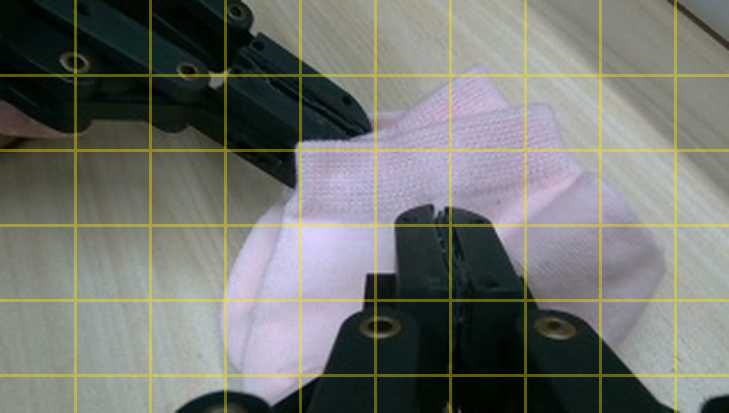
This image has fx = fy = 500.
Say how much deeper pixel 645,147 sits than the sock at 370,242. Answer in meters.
0.045

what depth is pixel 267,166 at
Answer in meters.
0.129

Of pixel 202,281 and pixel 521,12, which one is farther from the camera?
pixel 521,12

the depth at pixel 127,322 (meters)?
0.146

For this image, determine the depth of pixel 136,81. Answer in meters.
0.115

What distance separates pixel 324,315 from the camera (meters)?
0.102

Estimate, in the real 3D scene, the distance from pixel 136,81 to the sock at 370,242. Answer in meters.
0.064

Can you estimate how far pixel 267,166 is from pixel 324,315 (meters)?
0.045

